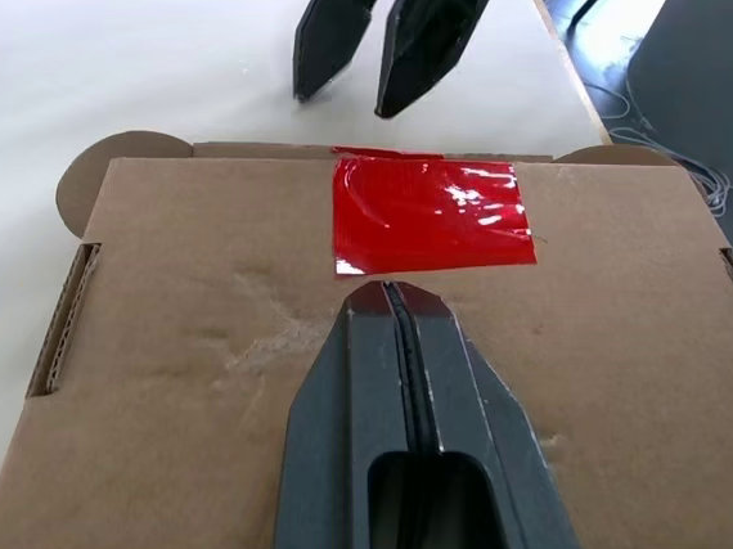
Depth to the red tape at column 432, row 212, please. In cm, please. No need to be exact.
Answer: 12 centimetres.
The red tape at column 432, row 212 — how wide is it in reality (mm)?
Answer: 48 millimetres.
